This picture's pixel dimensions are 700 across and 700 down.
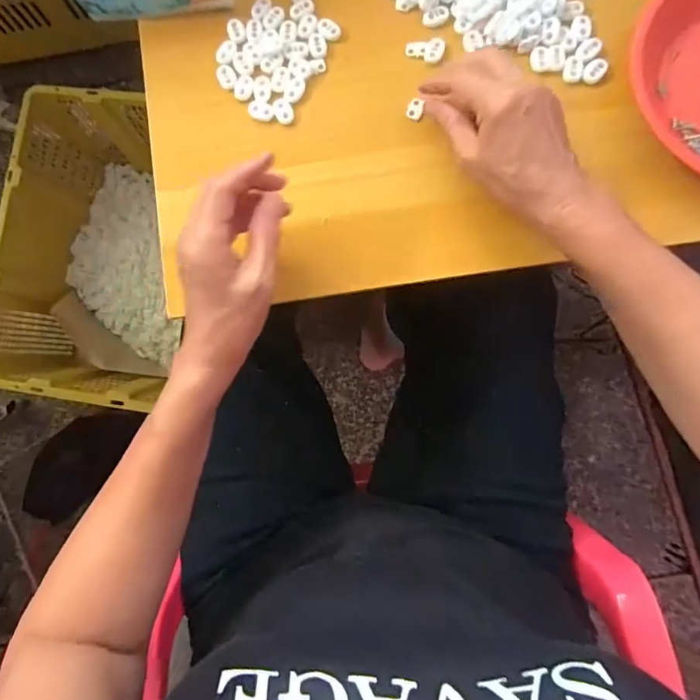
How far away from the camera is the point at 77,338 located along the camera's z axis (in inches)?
28.21

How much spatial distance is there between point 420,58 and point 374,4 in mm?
66

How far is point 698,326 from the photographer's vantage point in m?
0.31

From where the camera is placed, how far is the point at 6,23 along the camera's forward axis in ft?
2.47

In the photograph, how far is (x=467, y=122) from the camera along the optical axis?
0.35m

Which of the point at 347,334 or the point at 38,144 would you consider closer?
the point at 38,144

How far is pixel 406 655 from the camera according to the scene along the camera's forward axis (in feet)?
0.86

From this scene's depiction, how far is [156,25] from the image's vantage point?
364 mm

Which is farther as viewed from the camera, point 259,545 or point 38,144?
point 38,144

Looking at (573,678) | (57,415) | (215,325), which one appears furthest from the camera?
(57,415)

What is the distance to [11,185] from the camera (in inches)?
24.90

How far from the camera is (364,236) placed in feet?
1.27

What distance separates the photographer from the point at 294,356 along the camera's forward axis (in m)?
0.53

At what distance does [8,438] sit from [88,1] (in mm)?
858

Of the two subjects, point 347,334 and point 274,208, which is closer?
point 274,208

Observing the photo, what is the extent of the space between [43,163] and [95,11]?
432mm

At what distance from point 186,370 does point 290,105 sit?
241 mm

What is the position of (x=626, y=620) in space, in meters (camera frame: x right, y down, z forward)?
(0.212, 0.207, 0.445)

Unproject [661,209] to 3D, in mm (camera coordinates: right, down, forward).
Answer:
(246, -119, 408)

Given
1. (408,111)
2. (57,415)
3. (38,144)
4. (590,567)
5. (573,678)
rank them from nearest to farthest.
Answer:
(573,678) < (408,111) < (590,567) < (38,144) < (57,415)

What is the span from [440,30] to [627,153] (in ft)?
0.61

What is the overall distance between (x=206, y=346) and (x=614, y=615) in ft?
1.31

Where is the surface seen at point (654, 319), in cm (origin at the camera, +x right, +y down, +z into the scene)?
(18.4, -2.4, 32.2)
